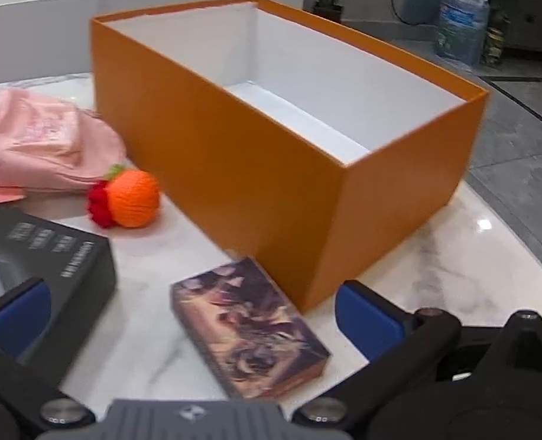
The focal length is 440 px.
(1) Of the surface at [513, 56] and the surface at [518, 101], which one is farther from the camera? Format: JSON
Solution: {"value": "surface at [513, 56]"}
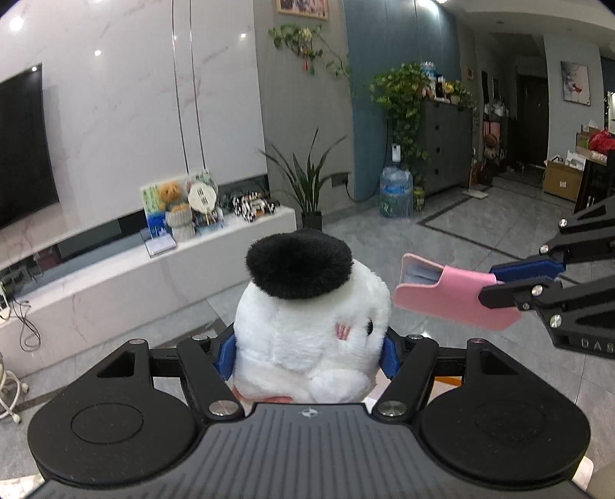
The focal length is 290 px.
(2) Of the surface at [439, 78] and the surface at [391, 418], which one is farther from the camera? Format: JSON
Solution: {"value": "surface at [439, 78]"}
